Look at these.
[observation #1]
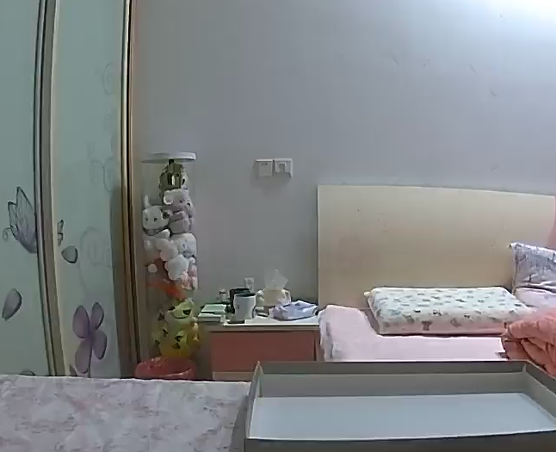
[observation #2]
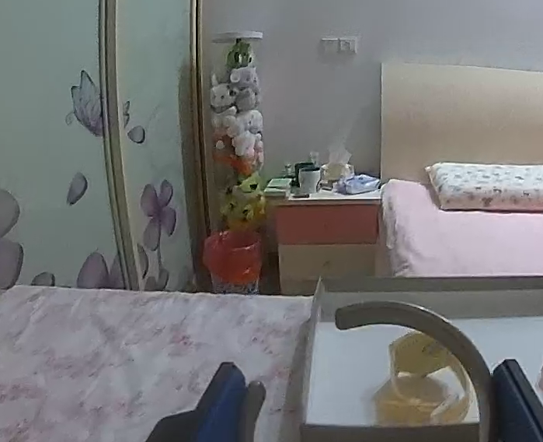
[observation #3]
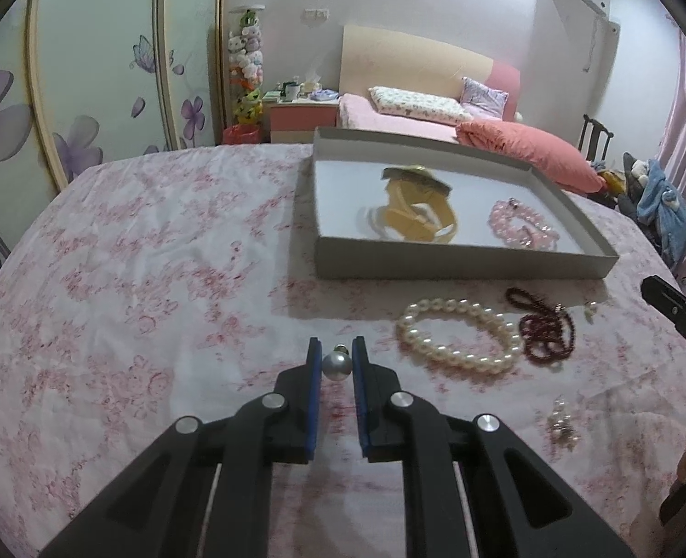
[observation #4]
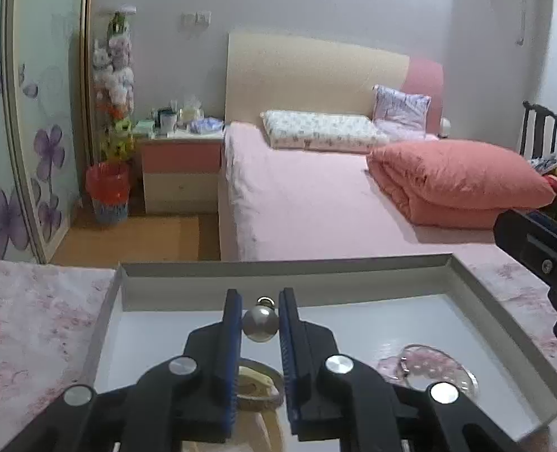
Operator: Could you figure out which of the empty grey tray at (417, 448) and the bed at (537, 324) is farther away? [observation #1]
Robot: The bed is the farther one.
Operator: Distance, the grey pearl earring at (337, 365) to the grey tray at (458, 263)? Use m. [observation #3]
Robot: About 0.11m.
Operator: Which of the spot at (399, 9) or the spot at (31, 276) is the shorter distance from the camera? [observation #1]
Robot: The spot at (31, 276) is in front.
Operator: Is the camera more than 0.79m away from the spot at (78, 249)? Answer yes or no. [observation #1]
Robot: Yes
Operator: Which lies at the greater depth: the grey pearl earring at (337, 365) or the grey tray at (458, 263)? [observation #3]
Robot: Looks like the grey tray.
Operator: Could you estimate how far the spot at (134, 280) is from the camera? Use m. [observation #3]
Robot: Somewhere near 0.16m.
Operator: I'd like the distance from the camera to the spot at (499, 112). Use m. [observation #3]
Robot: The spot at (499, 112) sits about 1.67m away.
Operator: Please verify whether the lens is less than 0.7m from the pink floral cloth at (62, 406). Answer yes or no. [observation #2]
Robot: Yes
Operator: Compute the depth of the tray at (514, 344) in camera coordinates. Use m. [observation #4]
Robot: The tray at (514, 344) sits about 0.23m away.
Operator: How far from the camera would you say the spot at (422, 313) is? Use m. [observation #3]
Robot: I'd estimate 0.17m.
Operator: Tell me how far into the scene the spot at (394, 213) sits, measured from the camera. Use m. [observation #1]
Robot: I'd estimate 2.38m.
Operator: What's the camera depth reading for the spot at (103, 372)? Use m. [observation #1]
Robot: I'd say 2.03m.
